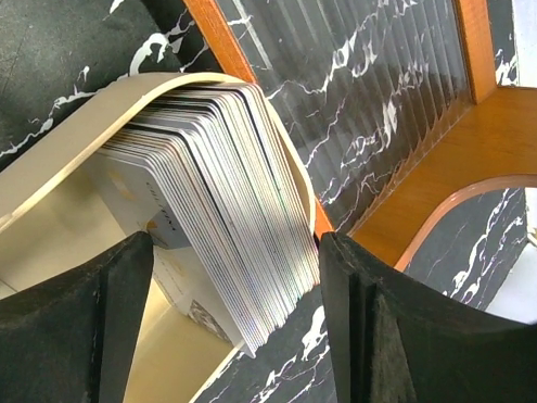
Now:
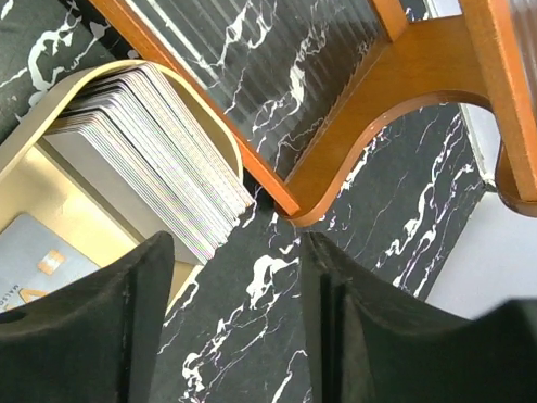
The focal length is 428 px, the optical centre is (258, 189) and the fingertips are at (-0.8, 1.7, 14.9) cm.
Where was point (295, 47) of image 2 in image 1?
[392, 81]
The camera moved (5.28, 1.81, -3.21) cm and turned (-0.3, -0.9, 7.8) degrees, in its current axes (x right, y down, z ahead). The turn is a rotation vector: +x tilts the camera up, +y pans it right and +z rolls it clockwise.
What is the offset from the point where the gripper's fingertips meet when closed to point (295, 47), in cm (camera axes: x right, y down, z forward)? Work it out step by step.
In image 1: (392, 81)
Lens distortion: small
With the camera's turn undone = (392, 81) rotated by (0.3, 0.9, -7.8) degrees = (383, 60)
Parallax in x = 383 − 295 = 88 px
Pixels from centre = 383 − 258 = 125 px
Depth = (focal length × move right − pixels from centre × move ahead) ÷ parallax = (428 × 5.28 − 125 × (-3.21)) ÷ 88 = (2259.84 − (-401.25)) ÷ 88 = 2661.09 ÷ 88 = 30.2 cm
Right of the camera = (x − centre x) × depth ÷ focal length = (295 − 258) × 30.2 ÷ 428 = 2.6 cm
Down from the camera = (y − centre y) × depth ÷ focal length = (47 − 189) × 30.2 ÷ 428 = -10.0 cm
Offset = (right, down, depth) − fingertips = (2.6, -10.0, 30.2) − (-0.8, 1.7, 14.9) = (3.4, -11.7, 15.3) cm
Is that point where the fingertips would close? no
